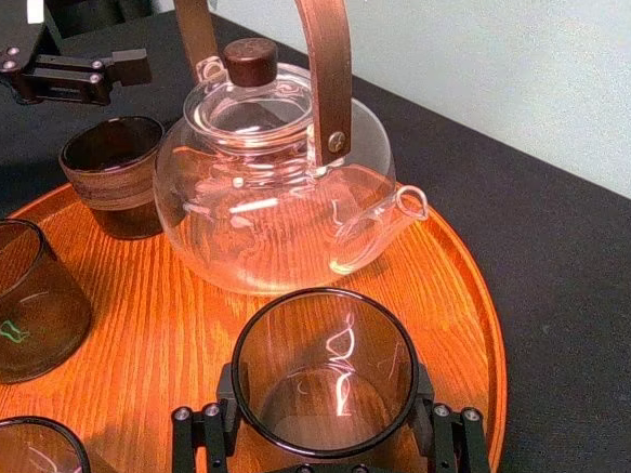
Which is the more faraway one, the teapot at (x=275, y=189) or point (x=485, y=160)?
Point (x=485, y=160) is the farther one.
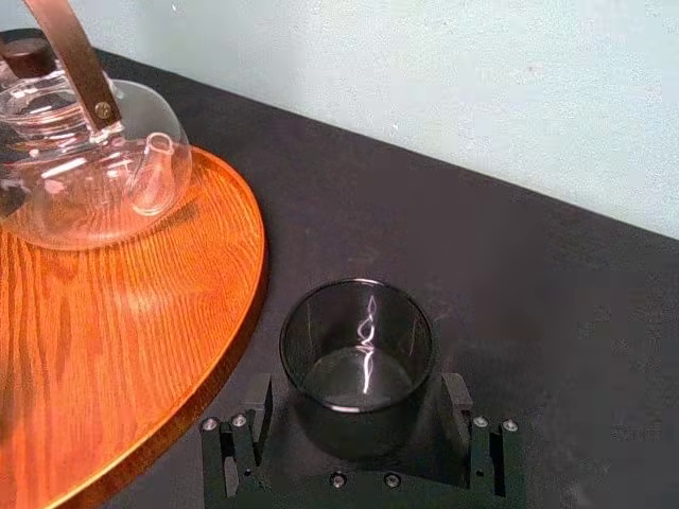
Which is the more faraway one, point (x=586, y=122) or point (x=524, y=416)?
Point (x=586, y=122) is the farther one.
